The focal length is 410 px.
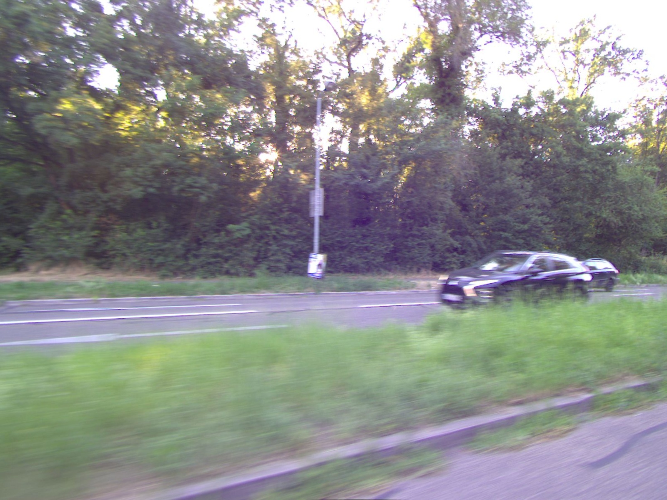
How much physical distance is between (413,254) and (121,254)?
14.4 m

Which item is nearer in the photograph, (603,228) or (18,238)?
(18,238)

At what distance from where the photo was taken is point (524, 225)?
1011 inches

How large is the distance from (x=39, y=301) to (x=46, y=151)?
7.77 meters

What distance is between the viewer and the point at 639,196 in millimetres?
27512

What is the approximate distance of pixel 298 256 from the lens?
2047 centimetres

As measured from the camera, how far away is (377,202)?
70.1 feet

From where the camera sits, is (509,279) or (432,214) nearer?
(509,279)

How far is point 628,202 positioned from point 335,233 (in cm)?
2129

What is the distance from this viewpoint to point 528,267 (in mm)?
9897

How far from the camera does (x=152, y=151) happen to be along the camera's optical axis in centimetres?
1482

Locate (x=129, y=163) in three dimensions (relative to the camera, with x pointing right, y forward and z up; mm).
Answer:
(-7475, 15732, 3079)

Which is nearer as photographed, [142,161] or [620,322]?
[620,322]

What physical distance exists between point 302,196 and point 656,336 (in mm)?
15115

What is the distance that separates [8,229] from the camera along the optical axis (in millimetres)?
19151

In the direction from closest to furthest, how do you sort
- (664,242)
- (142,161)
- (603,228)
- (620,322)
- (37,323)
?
(620,322)
(37,323)
(142,161)
(603,228)
(664,242)

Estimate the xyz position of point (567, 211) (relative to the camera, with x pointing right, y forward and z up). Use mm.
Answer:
(16574, 28008, 2622)

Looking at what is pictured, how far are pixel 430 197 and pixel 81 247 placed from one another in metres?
15.5

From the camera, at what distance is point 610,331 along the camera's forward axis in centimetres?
564

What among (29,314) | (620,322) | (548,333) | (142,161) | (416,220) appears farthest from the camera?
(416,220)

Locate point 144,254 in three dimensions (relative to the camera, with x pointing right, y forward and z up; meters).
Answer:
(-7.44, 16.82, -0.18)

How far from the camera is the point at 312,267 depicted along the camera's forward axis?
15.9 meters

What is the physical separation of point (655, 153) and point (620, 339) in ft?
148
